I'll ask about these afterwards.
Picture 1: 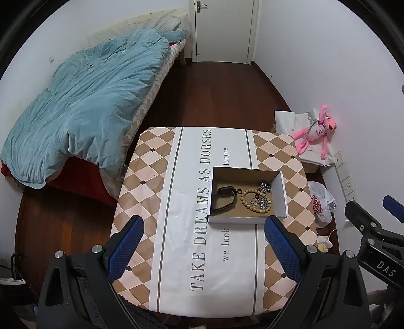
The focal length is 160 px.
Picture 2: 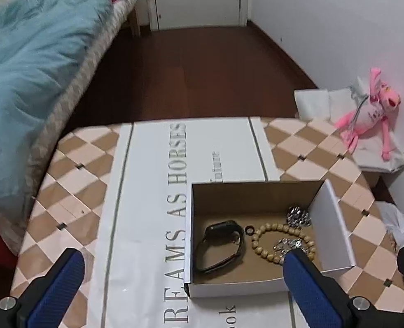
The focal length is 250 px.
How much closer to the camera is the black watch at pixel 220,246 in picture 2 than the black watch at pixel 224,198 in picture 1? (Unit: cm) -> 8.5 centimeters
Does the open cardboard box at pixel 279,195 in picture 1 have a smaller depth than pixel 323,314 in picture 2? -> no
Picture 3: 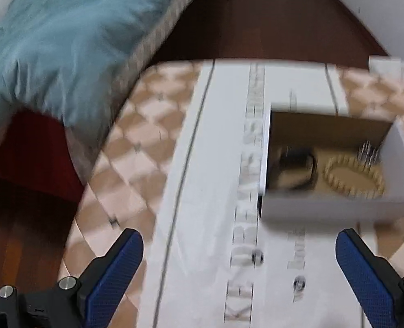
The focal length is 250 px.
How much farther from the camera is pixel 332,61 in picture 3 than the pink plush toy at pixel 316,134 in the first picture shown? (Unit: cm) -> 39.5 centimeters
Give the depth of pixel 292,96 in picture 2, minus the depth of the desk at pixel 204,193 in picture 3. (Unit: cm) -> 104.8 centimeters
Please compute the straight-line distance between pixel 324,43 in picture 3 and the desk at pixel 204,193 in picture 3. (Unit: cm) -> roughly 143.4 centimeters
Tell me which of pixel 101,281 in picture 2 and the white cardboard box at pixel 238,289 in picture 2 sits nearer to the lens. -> the white cardboard box at pixel 238,289 in picture 2
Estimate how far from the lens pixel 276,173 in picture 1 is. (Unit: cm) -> roughly 36.3 centimeters
